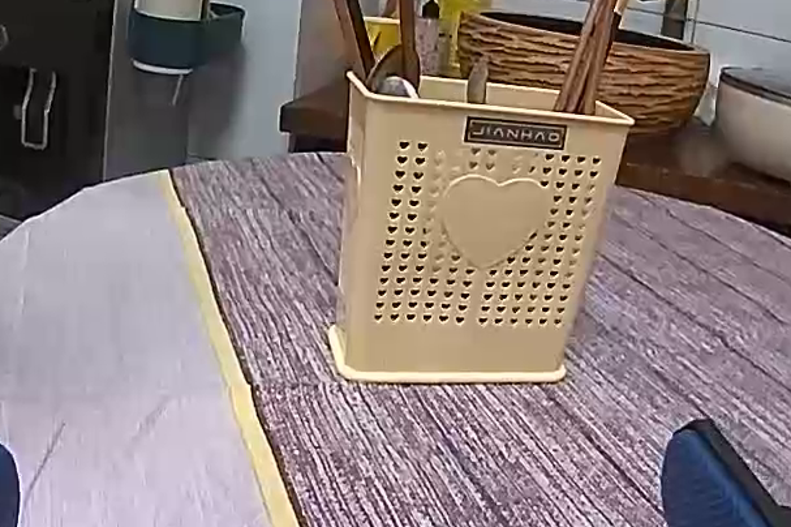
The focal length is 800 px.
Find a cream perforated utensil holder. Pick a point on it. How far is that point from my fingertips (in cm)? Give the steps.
Where the fingertips would meet: at (336, 413), depth ~ 13.1 cm
Cream perforated utensil holder: at (468, 208), depth ~ 39.0 cm
Ahead = object depth - fingertip depth = 39.0 - 13.1 = 25.9 cm
Right of the fingertips ~ 6.4 cm
Down from the fingertips ~ -3.3 cm
Straight-line distance = sqrt(ahead**2 + right**2 + down**2) = sqrt(25.9**2 + 6.4**2 + (-3.3)**2) = 26.9 cm
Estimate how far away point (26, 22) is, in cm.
91.9
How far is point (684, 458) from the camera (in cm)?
10.1
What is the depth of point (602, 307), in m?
0.540
